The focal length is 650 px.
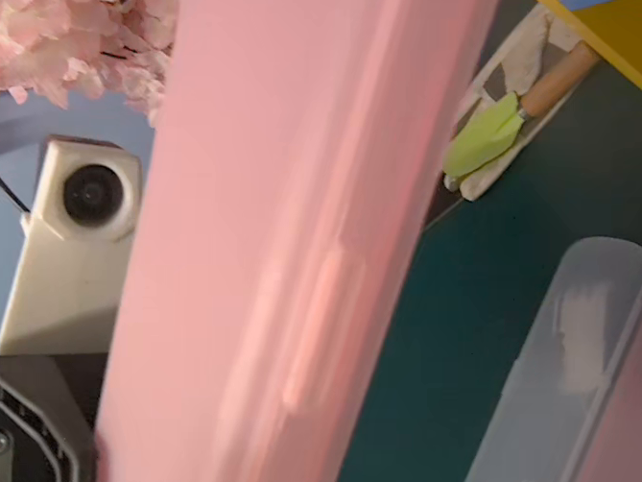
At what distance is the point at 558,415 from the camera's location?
433 mm

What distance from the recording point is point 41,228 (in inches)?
8.72

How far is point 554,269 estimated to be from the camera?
52.0cm

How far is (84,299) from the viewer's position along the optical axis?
0.228 meters

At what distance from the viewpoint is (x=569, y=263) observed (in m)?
0.485

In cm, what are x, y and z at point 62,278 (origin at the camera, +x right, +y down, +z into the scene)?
(-9.3, 1.2, 22.4)

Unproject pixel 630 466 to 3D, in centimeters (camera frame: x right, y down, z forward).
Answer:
(17.1, 11.6, 37.9)

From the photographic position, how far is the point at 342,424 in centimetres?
10.0

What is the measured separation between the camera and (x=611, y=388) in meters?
0.414

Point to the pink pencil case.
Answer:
(300, 181)

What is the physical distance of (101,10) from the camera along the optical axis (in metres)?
0.483
